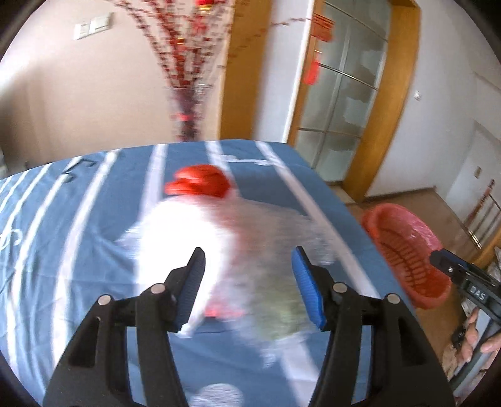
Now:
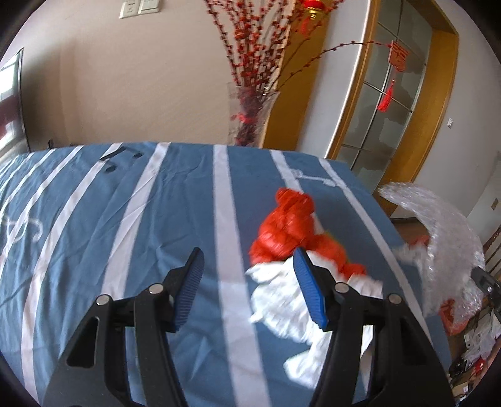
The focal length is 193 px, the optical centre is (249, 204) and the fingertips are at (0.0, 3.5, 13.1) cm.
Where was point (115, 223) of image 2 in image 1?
[69, 221]
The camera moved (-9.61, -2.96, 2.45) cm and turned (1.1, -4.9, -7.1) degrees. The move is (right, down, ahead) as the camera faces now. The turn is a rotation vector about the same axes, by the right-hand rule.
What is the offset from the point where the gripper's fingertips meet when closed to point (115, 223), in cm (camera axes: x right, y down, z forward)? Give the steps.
In image 1: (69, 221)
Lens distortion: too large to triangulate
Estimated depth ≈ 21.3 cm
Right of the camera ≈ -18.0 cm
Down from the camera ≈ 2.6 cm
From the fingertips = (right, down, depth) - fingertips = (-18.0, 2.6, 21.3) - (0.0, 3.5, 13.1) = (-18.0, -0.9, 8.2) cm
Would the fingertips close on that exact spot? no
